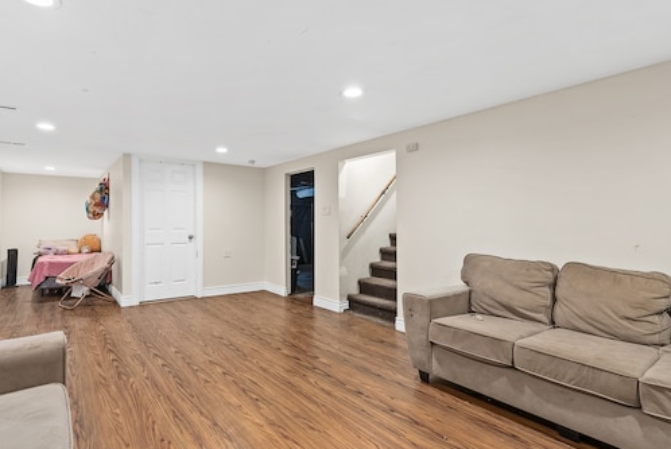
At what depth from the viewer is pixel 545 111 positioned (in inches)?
121

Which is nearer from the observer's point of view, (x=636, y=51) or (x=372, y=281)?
(x=636, y=51)

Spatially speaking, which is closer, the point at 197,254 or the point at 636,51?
the point at 636,51

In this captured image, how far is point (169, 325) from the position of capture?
162 inches

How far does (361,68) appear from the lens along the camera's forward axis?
7.98 ft

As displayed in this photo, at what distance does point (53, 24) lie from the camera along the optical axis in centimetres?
173

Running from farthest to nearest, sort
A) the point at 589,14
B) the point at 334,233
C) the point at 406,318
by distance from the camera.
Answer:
the point at 334,233 → the point at 406,318 → the point at 589,14

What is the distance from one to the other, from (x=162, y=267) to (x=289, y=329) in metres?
2.58

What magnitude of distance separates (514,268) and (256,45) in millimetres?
2487

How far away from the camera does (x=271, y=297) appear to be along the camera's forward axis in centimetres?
583

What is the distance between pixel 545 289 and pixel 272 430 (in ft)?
7.09

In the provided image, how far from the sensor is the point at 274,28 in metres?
1.89

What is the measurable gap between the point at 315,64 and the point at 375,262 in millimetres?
3506

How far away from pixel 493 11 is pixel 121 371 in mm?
3510

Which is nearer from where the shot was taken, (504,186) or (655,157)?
(655,157)

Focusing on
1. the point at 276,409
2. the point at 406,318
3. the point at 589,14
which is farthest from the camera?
the point at 406,318

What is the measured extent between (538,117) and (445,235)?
1.27 m

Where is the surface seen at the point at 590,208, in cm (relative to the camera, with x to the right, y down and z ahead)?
(184, -12, 286)

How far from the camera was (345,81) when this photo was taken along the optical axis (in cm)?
264

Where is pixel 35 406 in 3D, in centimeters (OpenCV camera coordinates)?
(-119, 72, 134)

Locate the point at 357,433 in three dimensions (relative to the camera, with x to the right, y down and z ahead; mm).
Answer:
(116, 1206, 2140)

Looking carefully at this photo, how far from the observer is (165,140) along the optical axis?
4.26 metres

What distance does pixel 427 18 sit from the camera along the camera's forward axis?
6.21ft
